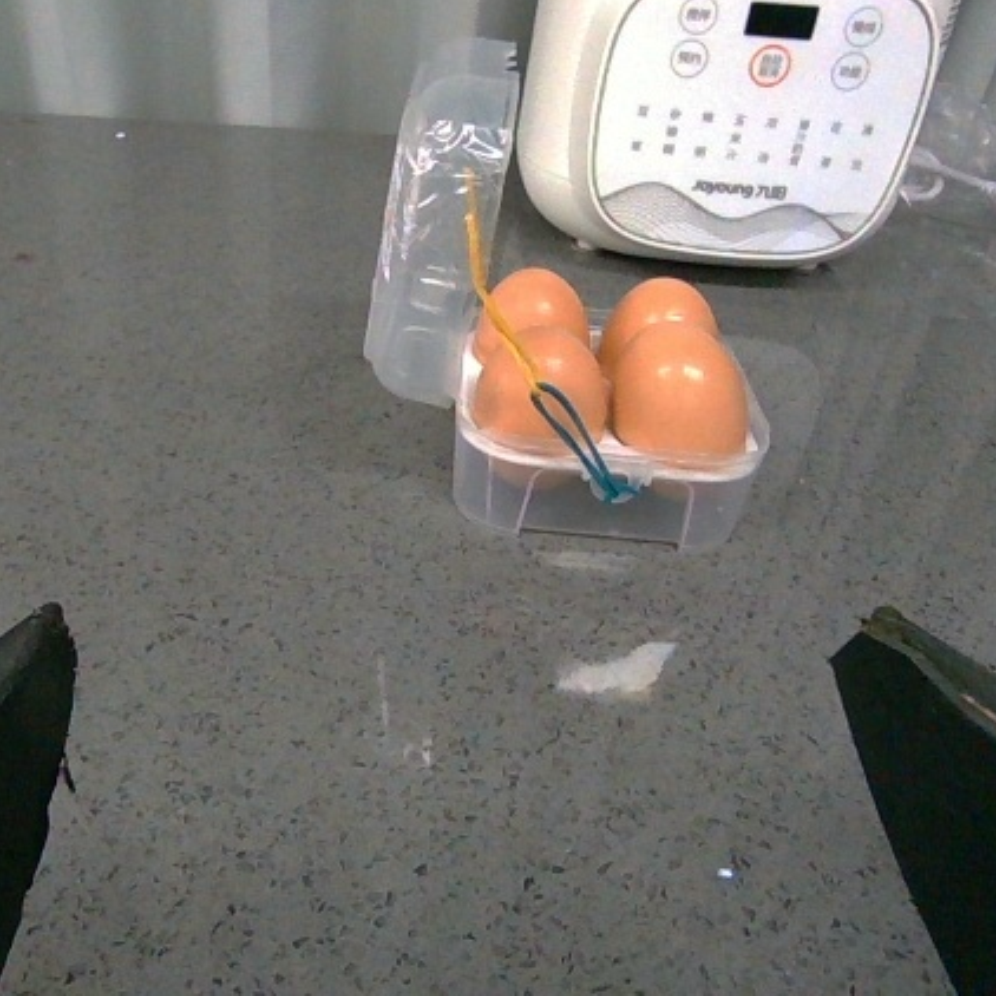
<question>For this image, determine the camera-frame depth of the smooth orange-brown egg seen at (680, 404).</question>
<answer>Roughly 0.283 metres</answer>
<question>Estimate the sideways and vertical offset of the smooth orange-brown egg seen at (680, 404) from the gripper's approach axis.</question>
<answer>0.084 metres right, 0.062 metres down</answer>
